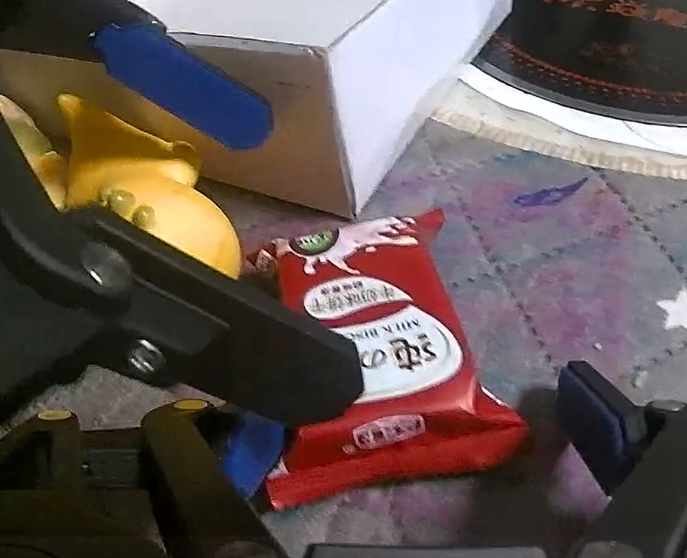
The depth of the surface at (439, 152) exceeds that of the surface at (299, 148) by 3.6 centimeters.
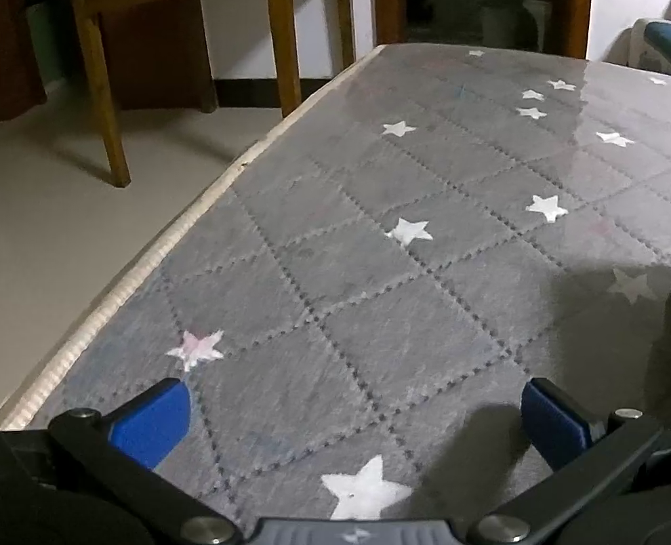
The depth of the surface at (88, 127) exceeds that of the surface at (609, 114) by 208.0 centimeters.
